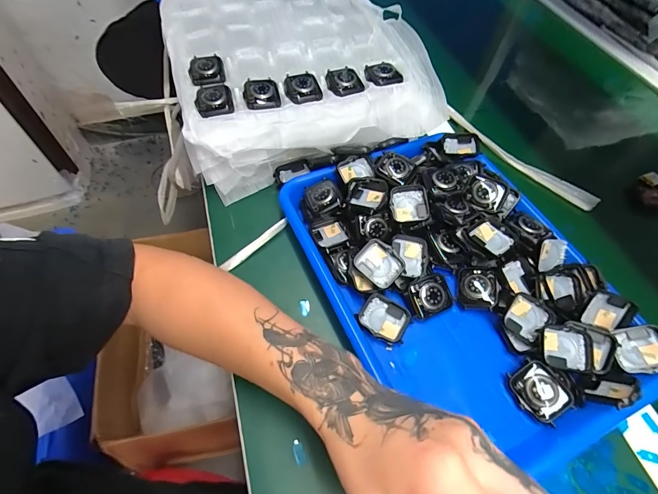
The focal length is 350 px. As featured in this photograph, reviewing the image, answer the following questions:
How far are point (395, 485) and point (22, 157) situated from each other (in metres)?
1.424

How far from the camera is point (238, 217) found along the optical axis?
0.398m

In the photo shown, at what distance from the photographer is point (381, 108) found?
1.273 feet

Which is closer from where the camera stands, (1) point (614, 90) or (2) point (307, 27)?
(2) point (307, 27)

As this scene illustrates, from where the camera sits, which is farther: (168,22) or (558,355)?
(168,22)

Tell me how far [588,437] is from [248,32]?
1.793 feet

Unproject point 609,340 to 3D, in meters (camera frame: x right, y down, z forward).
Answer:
(0.244, 0.081, 0.305)

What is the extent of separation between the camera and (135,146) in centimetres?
148.6

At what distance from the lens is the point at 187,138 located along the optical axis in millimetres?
366

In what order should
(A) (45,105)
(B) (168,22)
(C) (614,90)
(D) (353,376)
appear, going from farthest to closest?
(A) (45,105) > (C) (614,90) > (B) (168,22) > (D) (353,376)

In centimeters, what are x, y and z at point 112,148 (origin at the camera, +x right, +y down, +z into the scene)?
(-90.2, -40.9, 146.6)

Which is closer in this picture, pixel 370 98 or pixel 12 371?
pixel 12 371

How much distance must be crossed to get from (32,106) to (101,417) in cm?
102.6

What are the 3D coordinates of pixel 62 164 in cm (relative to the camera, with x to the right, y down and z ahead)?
(-89.5, -27.7, 118.0)

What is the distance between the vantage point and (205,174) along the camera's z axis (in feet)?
1.275

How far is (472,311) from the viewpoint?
0.337m

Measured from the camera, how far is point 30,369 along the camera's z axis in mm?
259

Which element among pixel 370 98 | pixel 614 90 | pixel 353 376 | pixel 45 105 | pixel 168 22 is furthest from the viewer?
pixel 45 105

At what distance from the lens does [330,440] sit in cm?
20.3

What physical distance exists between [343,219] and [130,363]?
80.4cm

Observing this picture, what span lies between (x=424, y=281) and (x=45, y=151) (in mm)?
1324

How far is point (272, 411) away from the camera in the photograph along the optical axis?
28.3 centimetres

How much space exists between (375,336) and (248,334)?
12.3 centimetres
